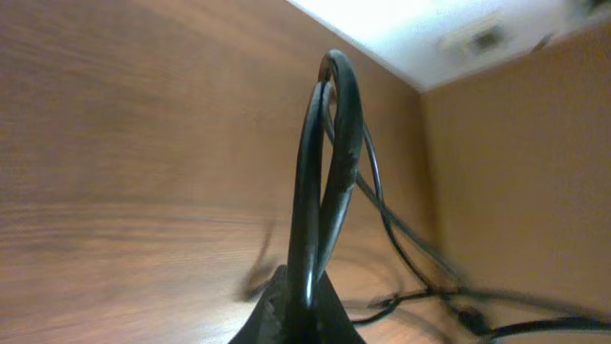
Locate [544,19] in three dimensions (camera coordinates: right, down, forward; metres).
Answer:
(0.524, -0.336, 0.673)

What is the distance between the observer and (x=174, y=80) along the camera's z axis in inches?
14.64

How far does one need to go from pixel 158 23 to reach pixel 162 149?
0.155 m

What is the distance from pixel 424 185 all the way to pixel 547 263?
1.066 feet

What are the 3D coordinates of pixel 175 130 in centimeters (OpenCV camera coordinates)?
(-15.3, -4.9, 36.2)

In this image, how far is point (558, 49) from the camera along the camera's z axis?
2.458 feet

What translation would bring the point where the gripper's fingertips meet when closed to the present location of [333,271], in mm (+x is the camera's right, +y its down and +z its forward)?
(47, 132, 422)

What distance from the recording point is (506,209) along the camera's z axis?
0.787 m

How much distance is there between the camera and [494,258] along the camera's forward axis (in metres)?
0.792

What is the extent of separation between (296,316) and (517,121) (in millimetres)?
925

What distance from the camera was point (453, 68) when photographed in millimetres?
851

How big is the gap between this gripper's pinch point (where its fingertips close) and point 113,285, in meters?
0.277

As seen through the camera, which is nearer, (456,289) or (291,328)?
(291,328)

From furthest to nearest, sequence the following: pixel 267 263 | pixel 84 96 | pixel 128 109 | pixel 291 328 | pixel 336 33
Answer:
pixel 336 33 → pixel 267 263 → pixel 128 109 → pixel 84 96 → pixel 291 328

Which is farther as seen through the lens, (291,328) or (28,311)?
(28,311)

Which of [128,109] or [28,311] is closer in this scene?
[28,311]

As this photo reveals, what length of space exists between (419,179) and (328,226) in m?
0.796

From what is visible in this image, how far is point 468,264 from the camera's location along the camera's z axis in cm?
83.3

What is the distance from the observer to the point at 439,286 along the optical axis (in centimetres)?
80.1

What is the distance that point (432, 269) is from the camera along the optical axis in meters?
0.791

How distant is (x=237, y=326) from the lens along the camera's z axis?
1.234 ft

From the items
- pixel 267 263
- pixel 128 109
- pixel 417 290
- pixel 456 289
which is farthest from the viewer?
pixel 456 289

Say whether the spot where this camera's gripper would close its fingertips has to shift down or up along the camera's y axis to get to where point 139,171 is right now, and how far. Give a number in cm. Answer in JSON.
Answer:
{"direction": "up", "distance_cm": 3.5}

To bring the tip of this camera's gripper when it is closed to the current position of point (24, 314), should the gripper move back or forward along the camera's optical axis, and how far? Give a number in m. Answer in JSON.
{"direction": "forward", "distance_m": 0.151}

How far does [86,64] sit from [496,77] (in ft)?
3.038

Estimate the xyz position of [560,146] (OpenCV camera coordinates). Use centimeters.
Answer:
(60.3, -6.1, 72.5)

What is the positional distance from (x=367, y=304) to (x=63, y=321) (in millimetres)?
458
